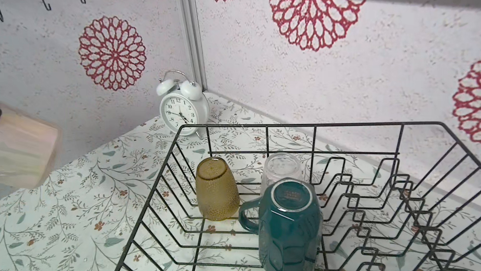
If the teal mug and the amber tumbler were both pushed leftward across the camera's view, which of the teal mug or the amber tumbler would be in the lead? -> the amber tumbler
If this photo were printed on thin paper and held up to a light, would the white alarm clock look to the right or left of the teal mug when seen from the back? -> right
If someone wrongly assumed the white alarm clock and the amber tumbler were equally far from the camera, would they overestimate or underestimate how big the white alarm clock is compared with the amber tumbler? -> underestimate
